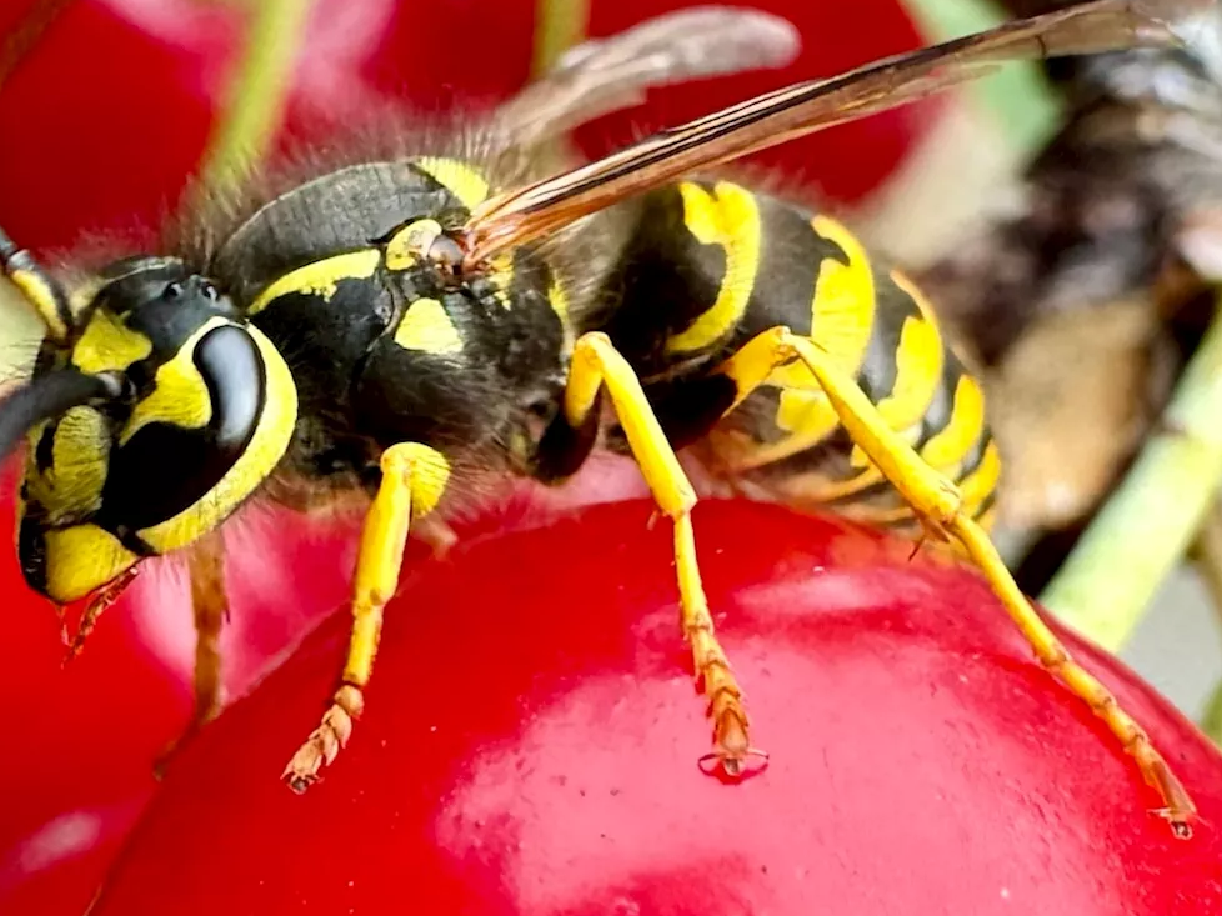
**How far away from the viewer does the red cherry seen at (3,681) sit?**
~51 mm

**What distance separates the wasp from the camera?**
~47 mm

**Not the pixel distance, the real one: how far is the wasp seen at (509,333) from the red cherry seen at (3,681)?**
~10 mm

